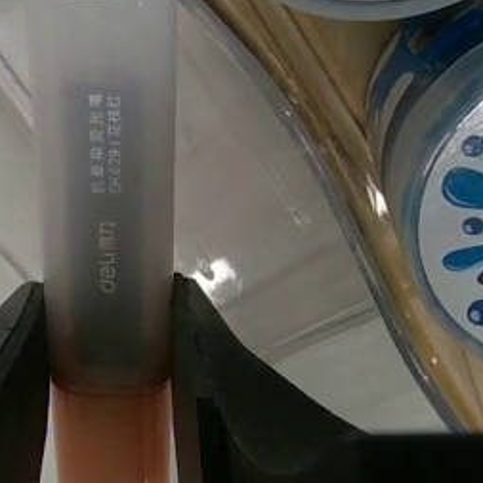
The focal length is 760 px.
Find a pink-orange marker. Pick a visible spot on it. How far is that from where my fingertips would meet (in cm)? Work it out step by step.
Where the fingertips would meet: pixel (112, 296), depth ≈ 14.9 cm
Pink-orange marker: pixel (104, 6), depth ≈ 11.5 cm
Forward = object depth − fingertip depth = 11.5 − 14.9 = -3.4 cm
Right of the fingertips ≈ 0.0 cm
Down from the fingertips ≈ -4.8 cm
Straight-line distance = √(forward² + right² + down²) = √((-3.4)² + 0.0² + (-4.8)²) = 5.9 cm
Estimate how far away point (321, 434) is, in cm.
7.5
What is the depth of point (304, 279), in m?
0.217
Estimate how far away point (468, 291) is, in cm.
13.1
